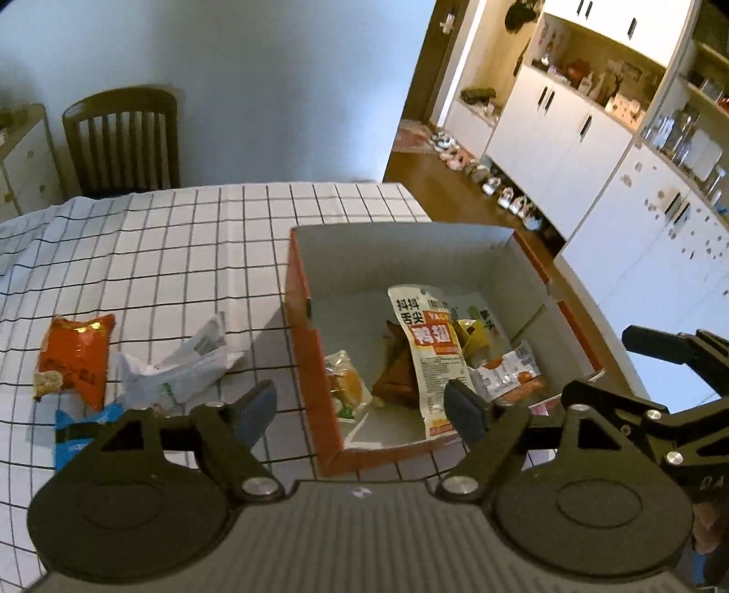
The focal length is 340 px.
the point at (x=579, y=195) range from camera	159.0 cm
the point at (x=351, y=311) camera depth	39.6 cm
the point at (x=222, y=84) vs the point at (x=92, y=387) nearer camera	the point at (x=92, y=387)
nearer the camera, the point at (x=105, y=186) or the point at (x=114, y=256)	the point at (x=114, y=256)
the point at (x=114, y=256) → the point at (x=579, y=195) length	207.8 cm
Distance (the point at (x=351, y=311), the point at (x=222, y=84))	92.0 cm
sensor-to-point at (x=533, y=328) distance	37.3 cm
